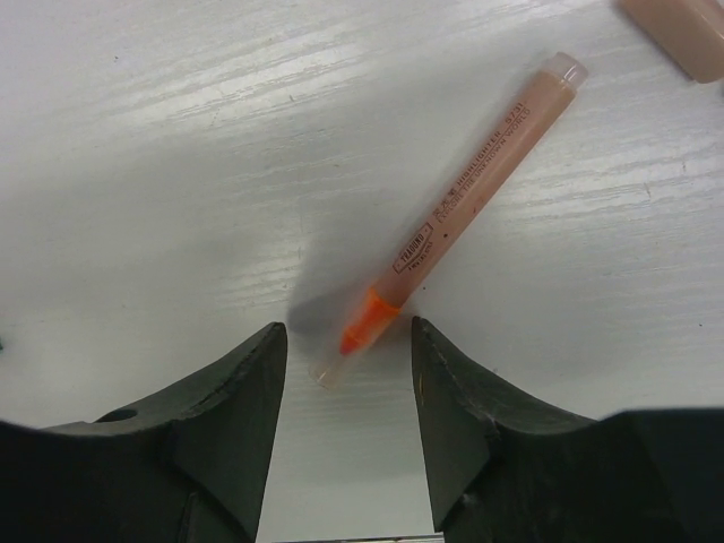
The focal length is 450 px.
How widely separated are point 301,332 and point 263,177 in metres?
0.055

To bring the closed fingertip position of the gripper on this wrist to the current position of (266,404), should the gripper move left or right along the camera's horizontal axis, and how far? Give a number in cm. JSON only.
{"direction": "left", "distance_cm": 2.0}

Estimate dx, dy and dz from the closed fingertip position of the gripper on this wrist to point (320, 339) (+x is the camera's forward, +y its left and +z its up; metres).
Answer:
(0.010, 0.010, -0.004)

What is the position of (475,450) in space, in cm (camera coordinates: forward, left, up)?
(6.5, -1.6, -2.6)

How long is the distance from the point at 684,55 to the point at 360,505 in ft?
0.625

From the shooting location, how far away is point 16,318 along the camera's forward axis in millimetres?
175

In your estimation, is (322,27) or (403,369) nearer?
(322,27)

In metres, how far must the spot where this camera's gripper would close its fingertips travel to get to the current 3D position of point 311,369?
0.027

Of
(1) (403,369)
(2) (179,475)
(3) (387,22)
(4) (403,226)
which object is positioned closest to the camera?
(2) (179,475)

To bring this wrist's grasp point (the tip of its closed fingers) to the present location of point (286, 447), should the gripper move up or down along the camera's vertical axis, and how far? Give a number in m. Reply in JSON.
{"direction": "down", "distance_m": 0.052}

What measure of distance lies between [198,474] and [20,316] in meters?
0.153

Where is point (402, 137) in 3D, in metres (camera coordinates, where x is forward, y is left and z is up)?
(0.129, -0.011, 0.040)

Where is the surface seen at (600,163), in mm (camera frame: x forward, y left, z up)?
(124, -66, 31)

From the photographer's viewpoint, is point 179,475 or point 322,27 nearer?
point 179,475

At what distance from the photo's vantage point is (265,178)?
139 mm

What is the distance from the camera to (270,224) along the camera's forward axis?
0.476 feet

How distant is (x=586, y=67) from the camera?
0.379ft

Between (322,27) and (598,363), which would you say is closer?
(322,27)

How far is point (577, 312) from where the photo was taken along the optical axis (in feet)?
0.468

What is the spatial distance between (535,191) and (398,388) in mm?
83

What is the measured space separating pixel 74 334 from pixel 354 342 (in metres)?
0.113

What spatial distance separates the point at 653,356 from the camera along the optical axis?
0.475 ft

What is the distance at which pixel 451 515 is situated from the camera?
8.4 cm

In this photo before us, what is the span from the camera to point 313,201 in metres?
0.140

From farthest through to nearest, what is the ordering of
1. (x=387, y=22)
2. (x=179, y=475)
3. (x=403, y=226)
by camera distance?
(x=403, y=226) → (x=387, y=22) → (x=179, y=475)

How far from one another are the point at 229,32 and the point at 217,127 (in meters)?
0.026

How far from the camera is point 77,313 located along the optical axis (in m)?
0.170
